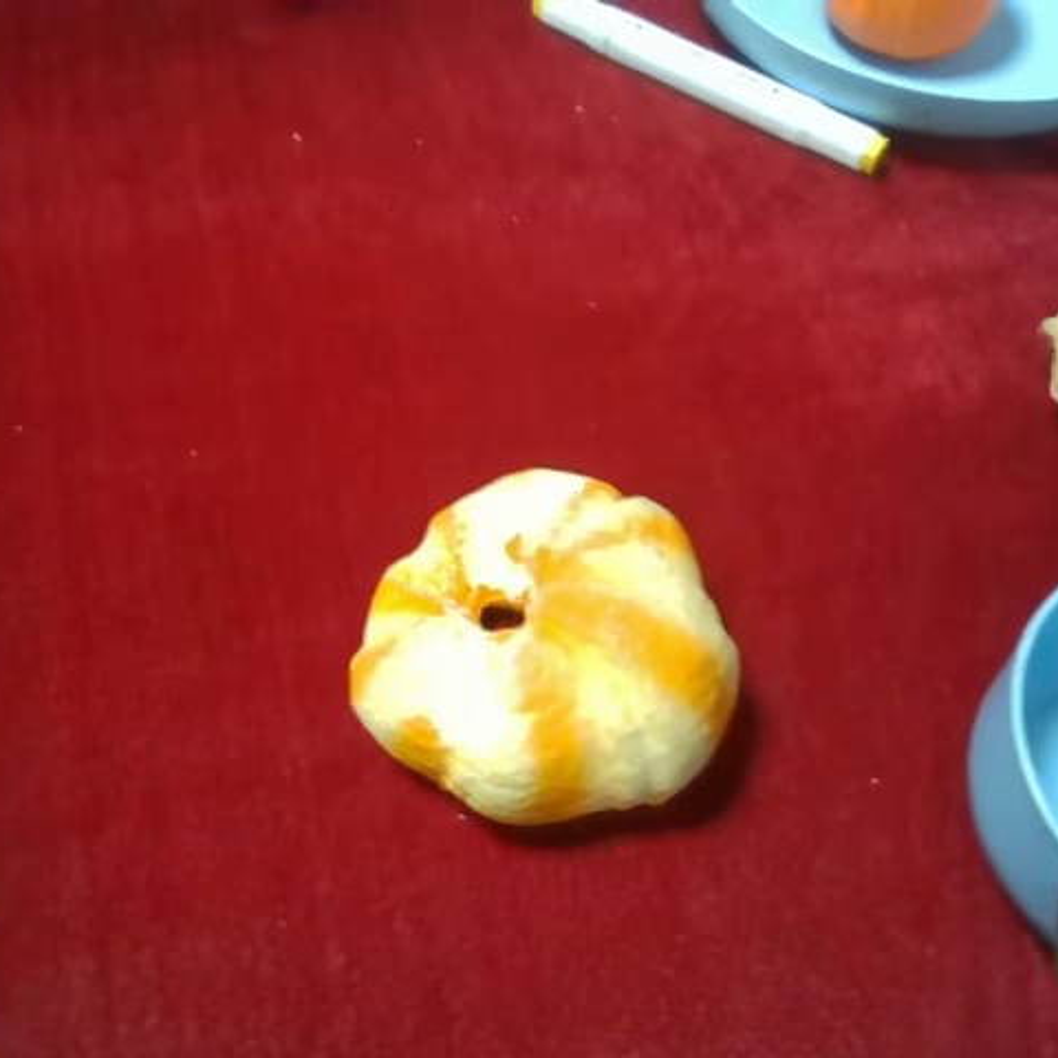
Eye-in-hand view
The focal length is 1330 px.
**Depth reading at the bread roll, in centimeters? Use a full sentence.**
Measured from the camera, the bread roll is 34.5 centimetres away.

**I need the width of the bread roll. Measure in centimeters. Use a full sentence.**
The estimated width of the bread roll is 10.9 centimetres.

